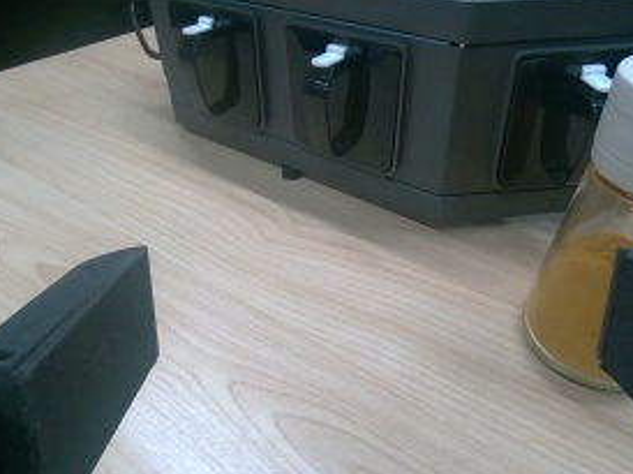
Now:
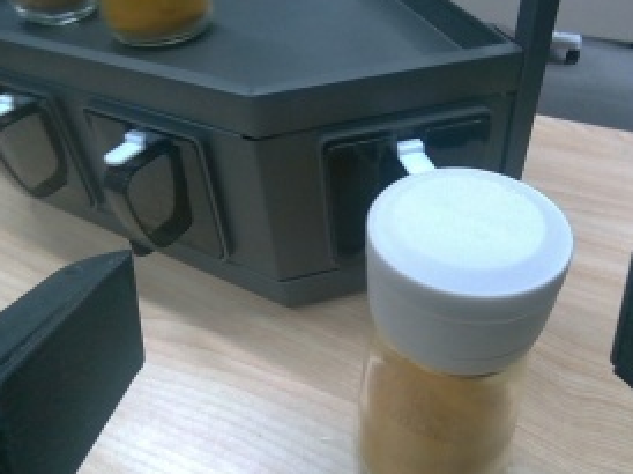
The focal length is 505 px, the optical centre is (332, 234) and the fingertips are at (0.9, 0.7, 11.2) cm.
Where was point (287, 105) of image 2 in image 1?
[496, 15]
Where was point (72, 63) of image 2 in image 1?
out of view
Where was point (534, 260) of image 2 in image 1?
out of view
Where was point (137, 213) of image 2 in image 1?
[329, 118]
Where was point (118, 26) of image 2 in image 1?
out of view
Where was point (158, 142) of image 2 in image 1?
[354, 55]
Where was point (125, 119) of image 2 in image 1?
[329, 31]
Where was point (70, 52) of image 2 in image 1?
out of view
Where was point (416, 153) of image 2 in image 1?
[600, 75]
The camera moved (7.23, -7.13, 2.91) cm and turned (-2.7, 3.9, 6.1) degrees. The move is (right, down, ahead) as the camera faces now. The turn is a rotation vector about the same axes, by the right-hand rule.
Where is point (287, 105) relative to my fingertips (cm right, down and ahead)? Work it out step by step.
Match in image 1: (496, 15)
Lens distortion: small
Without the rotation = (496, 15) rotated by (2.7, -3.9, -6.1) degrees = (437, -24)
Disparity in x = 437 - 287 = 150 px
Pixels from centre = 437 - 332 = 105 px
Depth = (focal length * move right - pixels from centre * move ahead) / disparity = (505 * 7.23 - 105 * 2.91) / 150 = (3651.15 - 305.55) / 150 = 3345.6 / 150 = 22.3 cm
Right of the camera = (x - centre x) * depth / focal length = (287 - 332) * 22.3 / 505 = -2.0 cm
Down from the camera = (y - centre y) * depth / focal length = (105 - 234) * 22.3 / 505 = -5.7 cm
Offset = (right, down, depth) - fingertips = (-2.0, -5.7, 22.3) - (0.9, 0.7, 11.2) = (-2.9, -6.4, 11.1) cm
Between the fingers? no
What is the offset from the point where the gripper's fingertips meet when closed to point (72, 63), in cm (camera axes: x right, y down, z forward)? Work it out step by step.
Match in image 1: out of view, so can't triangulate
Depth ~ 26.7 cm
Right of the camera = (x - centre x) * depth / focal length = (72 - 332) * 26.7 / 505 = -13.7 cm
Down from the camera = (y - centre y) * depth / focal length = (63 - 234) * 26.7 / 505 = -9.0 cm
Offset = (right, down, depth) - fingertips = (-13.7, -9.0, 26.7) - (0.9, 0.7, 11.2) = (-14.6, -9.7, 15.5) cm
Between the fingers? no
